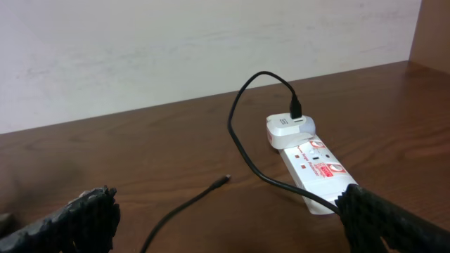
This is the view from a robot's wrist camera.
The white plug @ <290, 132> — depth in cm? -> 33.0 centimeters, roughly.
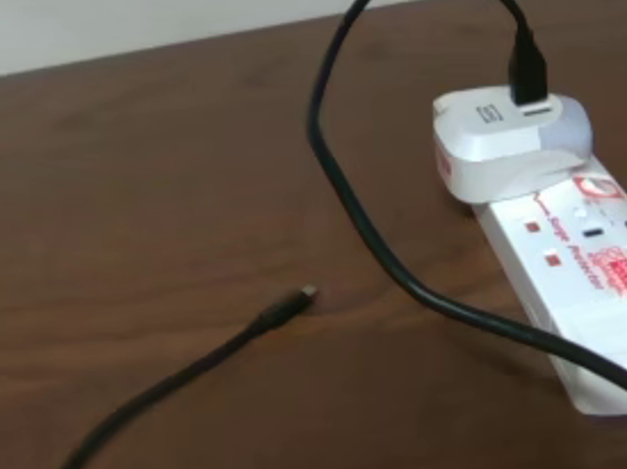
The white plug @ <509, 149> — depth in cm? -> 33.0 centimeters, roughly.
